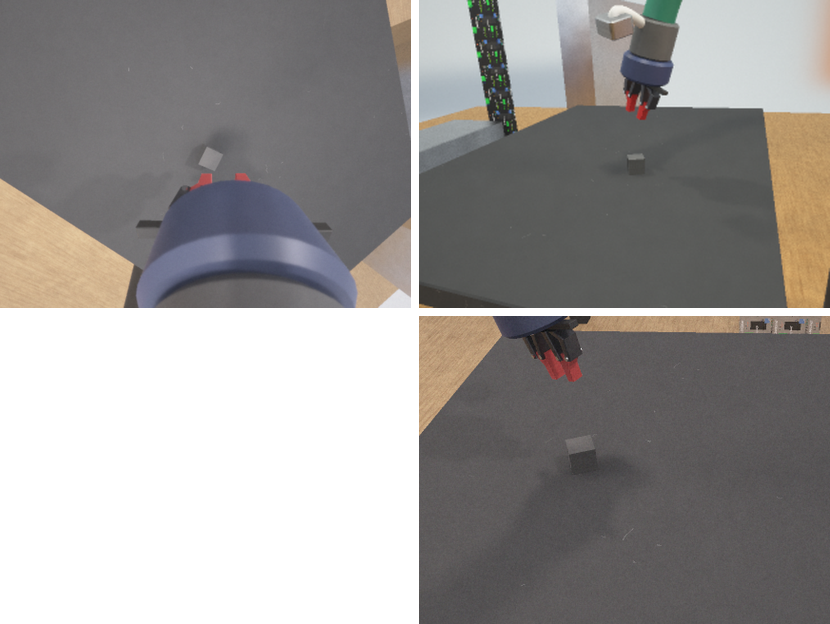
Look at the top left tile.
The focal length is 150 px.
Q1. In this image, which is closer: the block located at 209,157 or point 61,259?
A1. the block located at 209,157

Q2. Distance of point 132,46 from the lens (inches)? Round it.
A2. 7 in

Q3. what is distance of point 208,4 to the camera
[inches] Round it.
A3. 7 in

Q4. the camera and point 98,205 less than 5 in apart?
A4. no

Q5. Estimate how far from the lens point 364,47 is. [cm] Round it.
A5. 26 cm

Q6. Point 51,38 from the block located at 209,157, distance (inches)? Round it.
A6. 9 in

